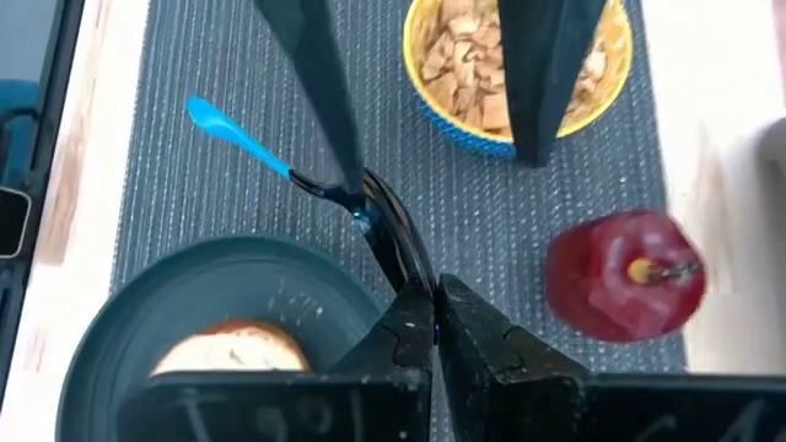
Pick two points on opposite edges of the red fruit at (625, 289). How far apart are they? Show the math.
Real size ≈ 5.6 cm
Edge pixels: (611, 215), (636, 340)
Size in pixels = sqrt((636 - 611)^2 + (340 - 215)^2) = 127 px
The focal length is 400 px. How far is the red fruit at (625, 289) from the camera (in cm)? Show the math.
Depth = focal length * real size / size in pixels = 400 * 5.6 / 127 = 17.6 cm
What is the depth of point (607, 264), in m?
0.17
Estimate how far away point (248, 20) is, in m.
0.29
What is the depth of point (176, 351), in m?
0.22
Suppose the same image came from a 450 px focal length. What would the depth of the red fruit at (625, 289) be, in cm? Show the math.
Depth = focal length * real size / size in pixels = 450 * 5.6 / 127 = 19.8 cm
